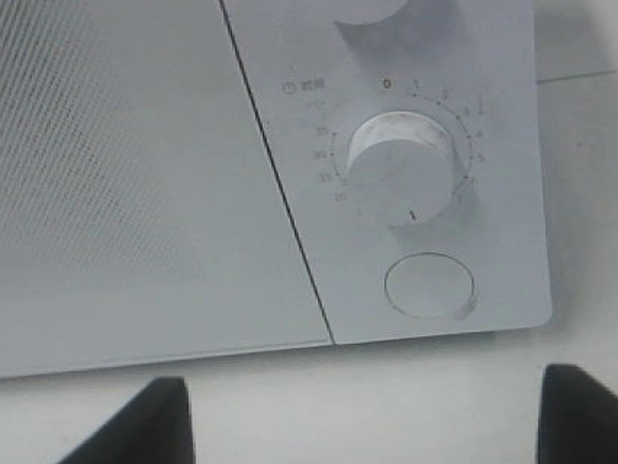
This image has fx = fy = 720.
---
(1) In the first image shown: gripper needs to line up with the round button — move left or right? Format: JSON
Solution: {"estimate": "right"}
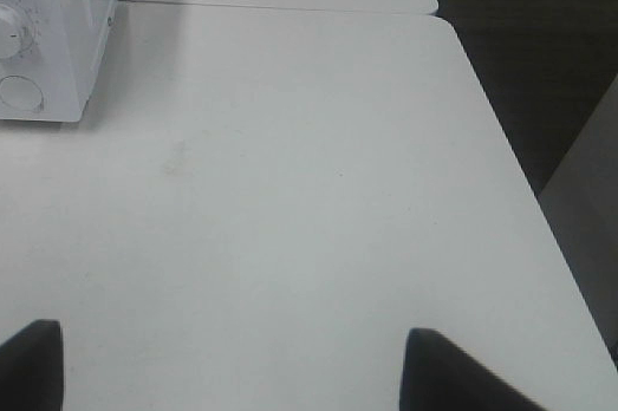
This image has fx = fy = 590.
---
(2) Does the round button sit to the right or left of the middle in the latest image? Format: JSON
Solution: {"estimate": "left"}
